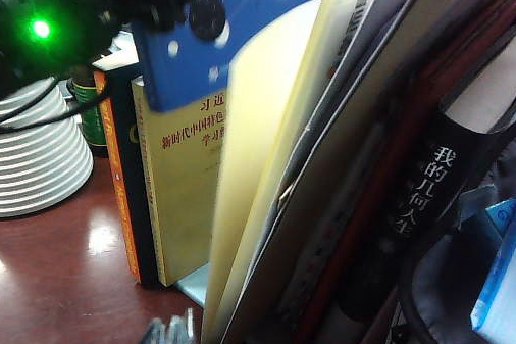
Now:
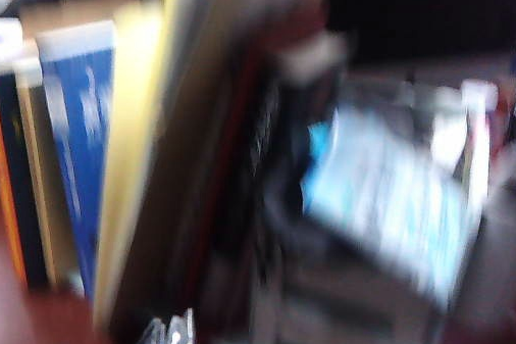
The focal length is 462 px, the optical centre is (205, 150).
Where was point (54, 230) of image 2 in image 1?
[166, 235]
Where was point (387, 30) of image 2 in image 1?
out of view
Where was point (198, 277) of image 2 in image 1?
[316, 319]
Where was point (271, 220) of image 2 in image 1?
[420, 316]
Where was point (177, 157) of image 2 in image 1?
[304, 212]
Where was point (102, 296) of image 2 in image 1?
[211, 325]
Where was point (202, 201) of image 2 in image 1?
[329, 247]
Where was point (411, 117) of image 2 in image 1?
out of view
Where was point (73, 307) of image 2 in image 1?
[183, 313]
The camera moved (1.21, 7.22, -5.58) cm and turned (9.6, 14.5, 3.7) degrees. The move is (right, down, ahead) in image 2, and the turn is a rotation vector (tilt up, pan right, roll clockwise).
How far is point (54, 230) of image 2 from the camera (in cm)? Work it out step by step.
In image 1: (166, 235)
Lens distortion: small
Corrected for the turn = (166, 235) rotated by (-9.6, -14.5, -3.7) degrees = (47, 333)
Disparity in y = 333 − 230 = 103 px
Pixels from centre = 333 − 150 = 183 px
Depth = (focal length × move down − pixels from centre × move ahead) / disparity = (462 × 7.22 − 183 × (-5.58)) / 103 = (3335.64 − (-1021.14)) / 103 = 4356.78 / 103 = 42.3 cm
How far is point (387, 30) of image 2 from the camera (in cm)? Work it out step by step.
In image 1: out of view, so can't triangulate
Estimated depth ≈ 80.1 cm
